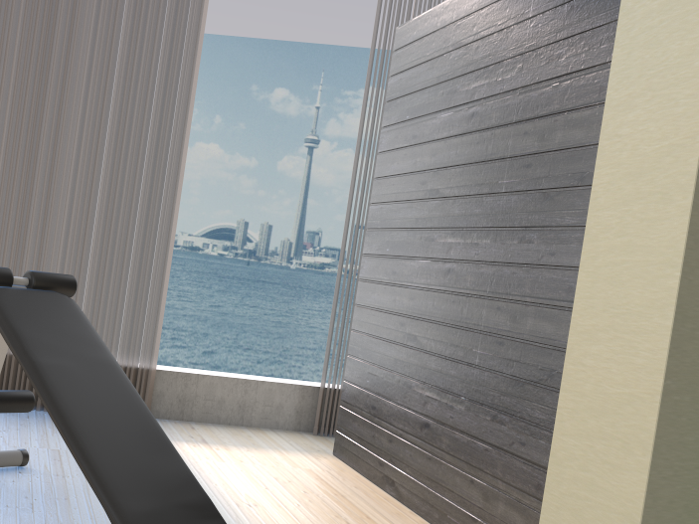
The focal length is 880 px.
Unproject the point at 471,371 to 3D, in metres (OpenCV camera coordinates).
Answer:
(0.44, 0.40, 3.24)

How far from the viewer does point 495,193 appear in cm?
328

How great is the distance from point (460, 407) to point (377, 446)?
2.44 feet

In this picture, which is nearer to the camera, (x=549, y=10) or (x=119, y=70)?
(x=549, y=10)

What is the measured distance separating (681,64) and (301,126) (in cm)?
3381

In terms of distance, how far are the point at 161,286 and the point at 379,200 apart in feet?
3.96

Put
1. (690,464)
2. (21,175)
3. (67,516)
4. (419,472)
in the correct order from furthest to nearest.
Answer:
(21,175) → (419,472) → (67,516) → (690,464)

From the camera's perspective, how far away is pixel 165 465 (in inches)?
98.2

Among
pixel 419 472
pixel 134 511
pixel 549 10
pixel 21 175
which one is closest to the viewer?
pixel 134 511

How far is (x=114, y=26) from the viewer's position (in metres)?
4.38

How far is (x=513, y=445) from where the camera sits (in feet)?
9.56

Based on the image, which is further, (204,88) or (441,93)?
(204,88)

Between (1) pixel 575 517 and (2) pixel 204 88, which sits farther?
(2) pixel 204 88

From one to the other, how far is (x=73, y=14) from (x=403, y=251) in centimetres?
201

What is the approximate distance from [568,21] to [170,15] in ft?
7.44

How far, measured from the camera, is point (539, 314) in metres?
2.90

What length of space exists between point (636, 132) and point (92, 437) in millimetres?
1769

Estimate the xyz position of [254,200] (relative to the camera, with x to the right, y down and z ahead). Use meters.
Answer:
(-3.77, -2.42, 34.68)

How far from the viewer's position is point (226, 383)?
4.72 metres

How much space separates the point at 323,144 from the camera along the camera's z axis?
34.3 metres

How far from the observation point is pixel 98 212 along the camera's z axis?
4.37 m

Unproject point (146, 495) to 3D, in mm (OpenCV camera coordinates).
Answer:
(-549, 633, 2336)

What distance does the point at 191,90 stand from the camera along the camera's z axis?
4.52 m
